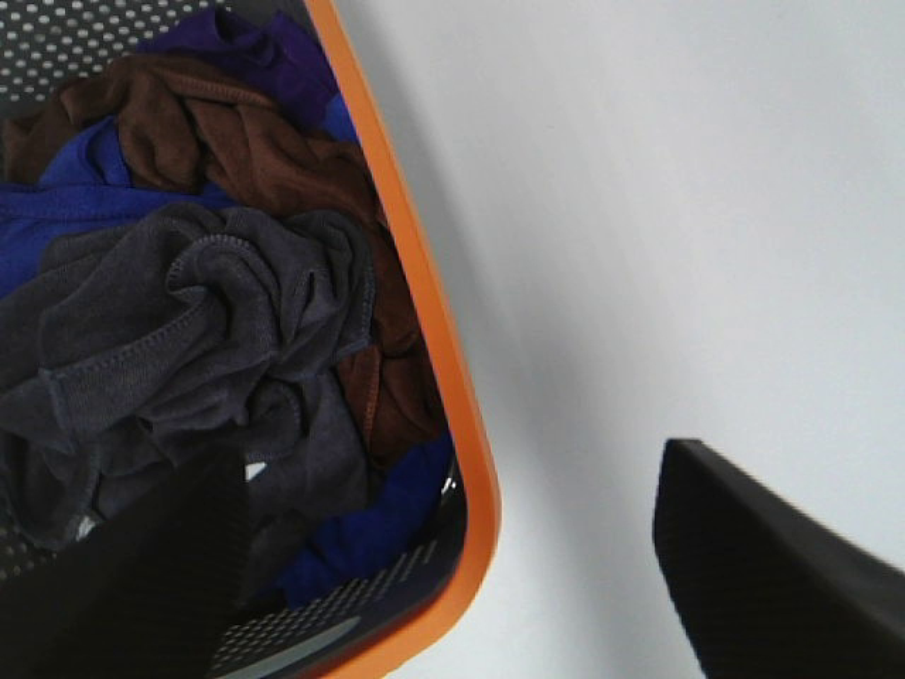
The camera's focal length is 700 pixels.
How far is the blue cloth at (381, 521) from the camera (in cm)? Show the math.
Real span: about 10.9 cm
Endpoints: (287, 601), (449, 466)
Span in pixels = sqrt((449 - 287)^2 + (601 - 466)^2) = 211 px
Distance = focal length * real span / span in pixels = 700 * 10.9 / 211 = 36.2 cm
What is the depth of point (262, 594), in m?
0.369
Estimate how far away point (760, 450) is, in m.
0.409
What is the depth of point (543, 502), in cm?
41.6
